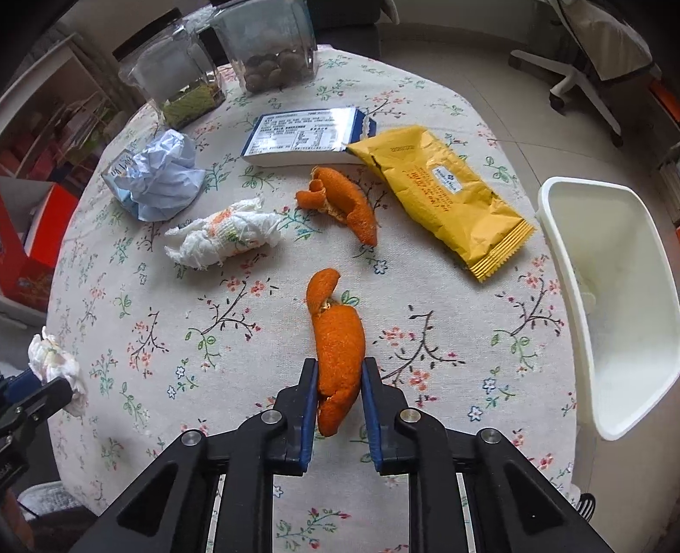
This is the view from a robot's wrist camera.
Are the camera and the spot at pixel 429,177 separated by more than 10 inches?
Answer: No.
Not the pixel distance, the real one: how far is the spot at pixel 346,98 from the spot at pixel 392,330? Use inches. Answer in a sentence.
Answer: The segment joining the spot at pixel 346,98 and the spot at pixel 392,330 has a length of 9.0 inches.
What is the Euclidean distance between the spot at pixel 149,293 and the spot at pixel 267,77? Use inches. Answer in a sentence.
Answer: The vector from the spot at pixel 149,293 to the spot at pixel 267,77 has a length of 10.6 inches.
What distance is there between the spot at pixel 250,381 and the spot at pixel 429,177? Use inches. Answer in a sentence.
Answer: From the spot at pixel 250,381 to the spot at pixel 429,177 it is 7.0 inches.
the camera and the spot at pixel 250,381 more than 10 inches apart?
Answer: No.
